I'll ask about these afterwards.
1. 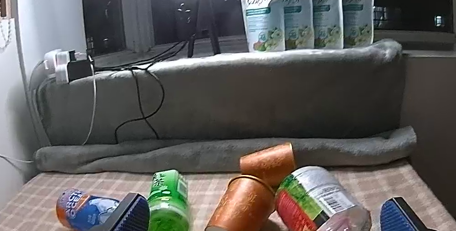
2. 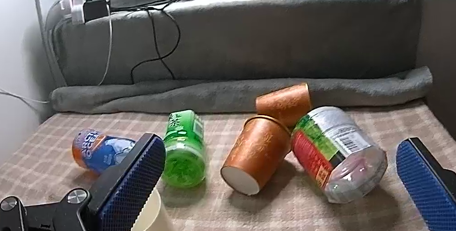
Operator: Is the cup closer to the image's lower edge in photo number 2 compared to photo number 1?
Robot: No
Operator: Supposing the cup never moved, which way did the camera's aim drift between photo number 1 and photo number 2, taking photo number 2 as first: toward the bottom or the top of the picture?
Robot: The top
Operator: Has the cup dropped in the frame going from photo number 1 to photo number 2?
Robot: No
